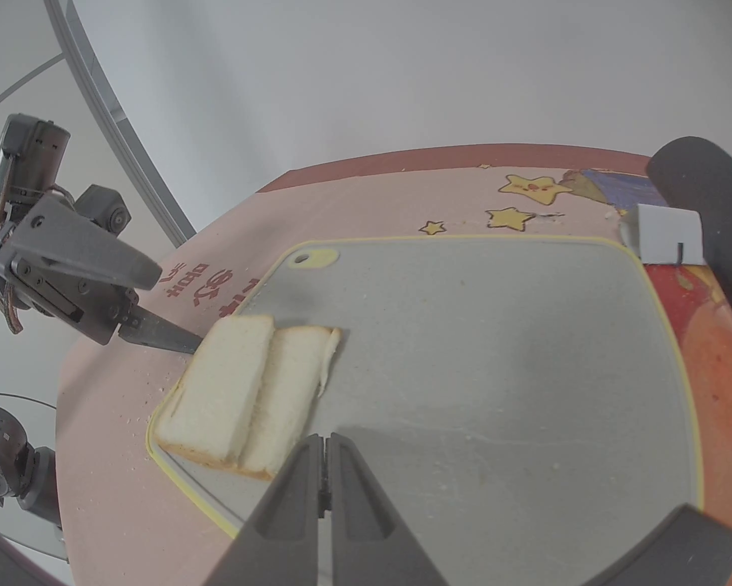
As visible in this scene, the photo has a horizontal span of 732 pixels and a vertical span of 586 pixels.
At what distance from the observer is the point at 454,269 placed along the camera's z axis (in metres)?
0.152

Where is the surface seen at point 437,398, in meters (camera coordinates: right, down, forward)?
(0.028, 0.040, 0.097)

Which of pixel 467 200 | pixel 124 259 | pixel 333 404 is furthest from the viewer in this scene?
pixel 467 200

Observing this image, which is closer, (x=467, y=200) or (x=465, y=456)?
(x=465, y=456)

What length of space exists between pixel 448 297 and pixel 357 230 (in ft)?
0.393

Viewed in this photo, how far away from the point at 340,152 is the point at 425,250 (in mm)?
396

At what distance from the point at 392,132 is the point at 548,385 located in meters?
0.434

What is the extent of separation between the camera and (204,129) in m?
0.583

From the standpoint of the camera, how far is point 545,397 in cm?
8.5

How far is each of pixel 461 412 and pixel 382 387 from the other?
3.4cm

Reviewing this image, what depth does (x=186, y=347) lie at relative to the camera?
15.4 centimetres

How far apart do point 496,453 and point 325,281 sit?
5.48 inches

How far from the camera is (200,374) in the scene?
11.3 centimetres

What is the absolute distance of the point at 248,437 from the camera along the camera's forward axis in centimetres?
9.1

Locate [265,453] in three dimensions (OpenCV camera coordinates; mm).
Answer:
(-38, 63, 85)

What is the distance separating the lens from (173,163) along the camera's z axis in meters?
0.767

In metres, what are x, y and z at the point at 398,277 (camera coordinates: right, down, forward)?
(0.020, -0.009, 0.160)

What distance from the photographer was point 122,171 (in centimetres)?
28.9

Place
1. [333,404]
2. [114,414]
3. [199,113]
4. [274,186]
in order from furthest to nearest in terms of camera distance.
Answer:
[199,113], [274,186], [114,414], [333,404]

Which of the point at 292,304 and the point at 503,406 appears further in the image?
the point at 292,304

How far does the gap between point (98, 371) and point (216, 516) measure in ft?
0.782

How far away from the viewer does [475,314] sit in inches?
4.88

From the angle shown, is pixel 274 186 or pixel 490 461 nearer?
pixel 490 461
